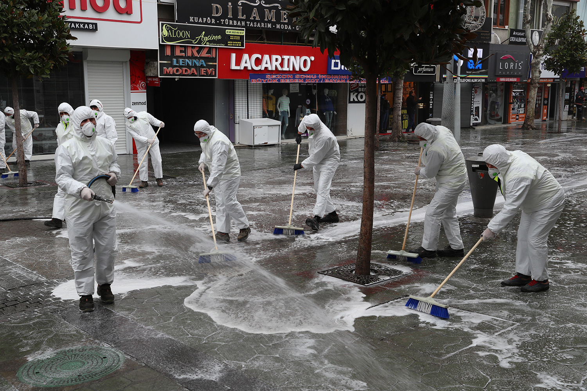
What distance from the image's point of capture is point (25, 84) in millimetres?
16328

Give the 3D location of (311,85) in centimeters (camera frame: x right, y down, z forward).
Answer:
(76, -462, 2327)

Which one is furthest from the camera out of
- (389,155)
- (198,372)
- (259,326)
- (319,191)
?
(389,155)

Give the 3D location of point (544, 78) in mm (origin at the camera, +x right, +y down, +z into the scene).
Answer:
(14716, -6837, 32594)

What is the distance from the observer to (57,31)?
37.2 ft

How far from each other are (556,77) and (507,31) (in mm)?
5543

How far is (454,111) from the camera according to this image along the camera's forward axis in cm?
1811

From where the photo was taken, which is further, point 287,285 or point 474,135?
point 474,135

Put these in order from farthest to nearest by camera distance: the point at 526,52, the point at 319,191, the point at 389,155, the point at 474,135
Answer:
the point at 526,52 → the point at 474,135 → the point at 389,155 → the point at 319,191

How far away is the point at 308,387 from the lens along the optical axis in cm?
399

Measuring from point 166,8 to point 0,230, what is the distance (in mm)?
11978

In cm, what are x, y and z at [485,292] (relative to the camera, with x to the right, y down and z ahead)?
(203, 103, 590)

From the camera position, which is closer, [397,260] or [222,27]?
[397,260]

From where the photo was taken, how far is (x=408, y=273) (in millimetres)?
6625

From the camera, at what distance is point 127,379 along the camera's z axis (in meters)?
4.12

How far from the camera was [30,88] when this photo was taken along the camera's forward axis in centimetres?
1647

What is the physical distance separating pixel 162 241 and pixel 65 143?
9.45 ft

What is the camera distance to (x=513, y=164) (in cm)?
581

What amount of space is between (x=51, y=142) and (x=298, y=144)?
412 inches

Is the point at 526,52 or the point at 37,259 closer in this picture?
the point at 37,259

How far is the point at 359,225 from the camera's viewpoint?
911 centimetres

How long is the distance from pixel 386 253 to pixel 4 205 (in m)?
7.30

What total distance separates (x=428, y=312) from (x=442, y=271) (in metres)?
1.50
